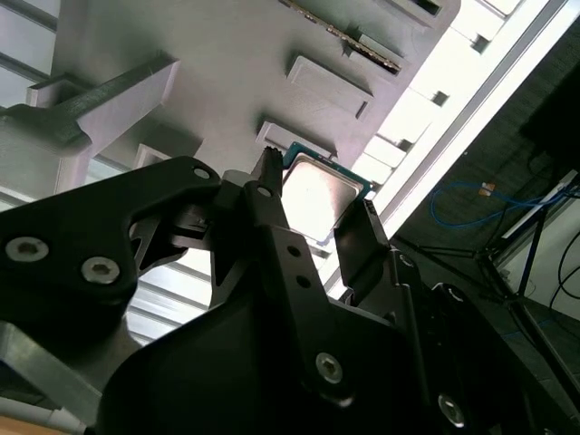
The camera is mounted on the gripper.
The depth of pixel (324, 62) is 23.3 cm.
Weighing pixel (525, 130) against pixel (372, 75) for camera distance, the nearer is pixel (372, 75).
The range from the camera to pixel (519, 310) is 102.7 cm.
